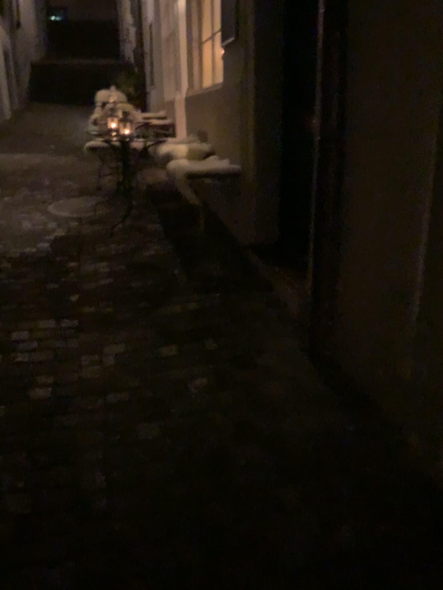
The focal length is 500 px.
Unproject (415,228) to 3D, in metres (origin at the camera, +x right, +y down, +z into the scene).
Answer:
(0.61, -0.19, 1.56)

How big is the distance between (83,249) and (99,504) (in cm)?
251

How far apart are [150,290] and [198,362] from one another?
0.88 meters

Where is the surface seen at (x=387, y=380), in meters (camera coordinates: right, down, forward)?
(0.62, 0.34, 1.85)

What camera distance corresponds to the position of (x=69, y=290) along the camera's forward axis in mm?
3094

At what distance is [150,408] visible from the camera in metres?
2.03

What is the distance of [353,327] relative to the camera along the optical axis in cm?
206

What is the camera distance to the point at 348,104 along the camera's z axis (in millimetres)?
1906

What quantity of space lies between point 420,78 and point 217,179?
8.33ft

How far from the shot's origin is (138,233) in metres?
4.10

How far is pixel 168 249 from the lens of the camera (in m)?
3.71

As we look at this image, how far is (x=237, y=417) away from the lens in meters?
1.96

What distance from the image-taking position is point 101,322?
8.88ft

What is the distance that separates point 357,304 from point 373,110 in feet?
2.40

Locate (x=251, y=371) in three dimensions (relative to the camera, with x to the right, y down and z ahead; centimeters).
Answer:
(14, 37, 224)

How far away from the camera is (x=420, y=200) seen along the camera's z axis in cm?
152

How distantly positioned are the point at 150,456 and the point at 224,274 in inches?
63.6
